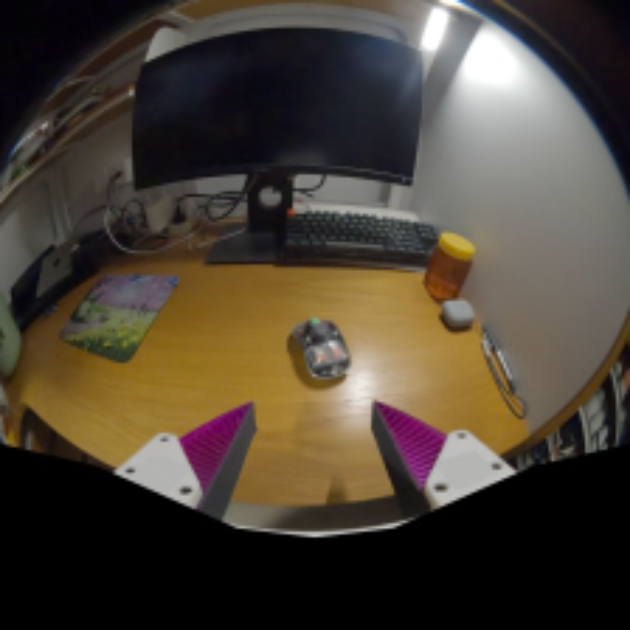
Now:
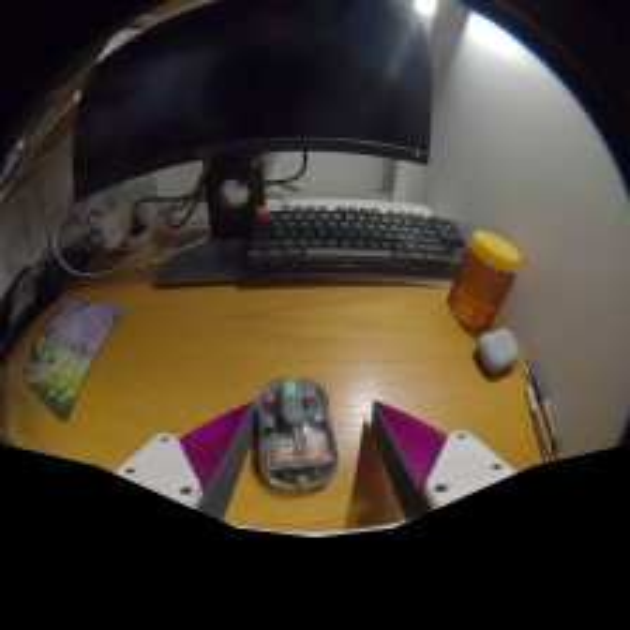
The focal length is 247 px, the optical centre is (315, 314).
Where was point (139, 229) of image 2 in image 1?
[180, 219]
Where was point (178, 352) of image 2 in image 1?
[236, 305]
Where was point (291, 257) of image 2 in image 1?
[315, 246]
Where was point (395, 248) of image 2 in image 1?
[386, 243]
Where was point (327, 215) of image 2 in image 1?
[339, 218]
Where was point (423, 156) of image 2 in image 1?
[407, 180]
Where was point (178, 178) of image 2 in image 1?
[217, 182]
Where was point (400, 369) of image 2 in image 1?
[387, 319]
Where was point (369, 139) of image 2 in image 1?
[372, 168]
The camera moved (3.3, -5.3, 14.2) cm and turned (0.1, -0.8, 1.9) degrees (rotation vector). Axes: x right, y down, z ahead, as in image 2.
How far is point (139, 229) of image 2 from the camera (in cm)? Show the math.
In image 1: (180, 219)
Lens distortion: too large to triangulate
Estimated depth ≈ 42.8 cm
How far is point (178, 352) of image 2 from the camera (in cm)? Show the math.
In image 1: (236, 305)
Lens distortion: too large to triangulate
Estimated depth ≈ 24.7 cm
